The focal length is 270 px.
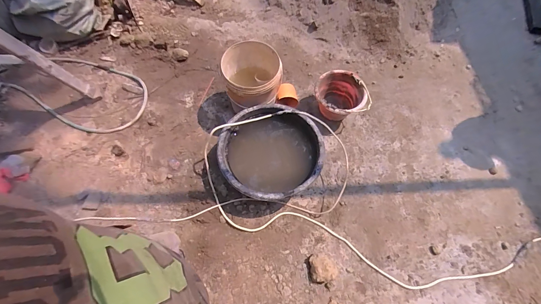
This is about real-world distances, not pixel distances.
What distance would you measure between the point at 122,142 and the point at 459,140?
1943mm

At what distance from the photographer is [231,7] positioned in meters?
1.99

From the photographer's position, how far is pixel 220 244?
4.306 feet

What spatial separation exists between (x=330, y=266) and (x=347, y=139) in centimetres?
70.3

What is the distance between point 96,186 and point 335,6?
5.803 feet

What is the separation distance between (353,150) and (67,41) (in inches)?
78.60

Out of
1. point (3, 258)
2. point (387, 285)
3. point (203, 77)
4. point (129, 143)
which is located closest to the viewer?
point (3, 258)

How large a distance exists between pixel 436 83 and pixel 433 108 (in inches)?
7.57

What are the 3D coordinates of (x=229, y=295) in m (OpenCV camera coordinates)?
(-0.176, 0.619, 1.176)

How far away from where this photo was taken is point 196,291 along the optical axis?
40.0 cm

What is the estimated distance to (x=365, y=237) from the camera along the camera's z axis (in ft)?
4.44

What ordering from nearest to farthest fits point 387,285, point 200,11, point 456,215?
point 387,285
point 456,215
point 200,11

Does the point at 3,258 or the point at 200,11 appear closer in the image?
the point at 3,258

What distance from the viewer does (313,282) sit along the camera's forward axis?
125.4 cm

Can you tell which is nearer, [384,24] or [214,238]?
[214,238]

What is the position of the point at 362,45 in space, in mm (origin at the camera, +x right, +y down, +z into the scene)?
(608, -708, 1810)

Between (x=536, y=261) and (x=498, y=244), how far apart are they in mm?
175

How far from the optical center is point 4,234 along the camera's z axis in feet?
0.64

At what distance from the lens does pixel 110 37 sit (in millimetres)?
1835

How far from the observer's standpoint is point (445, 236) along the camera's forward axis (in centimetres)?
136.6

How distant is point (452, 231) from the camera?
137.8cm

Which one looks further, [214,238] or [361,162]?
[361,162]

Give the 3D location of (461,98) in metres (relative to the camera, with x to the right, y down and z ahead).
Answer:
(1.179, -0.332, 1.687)
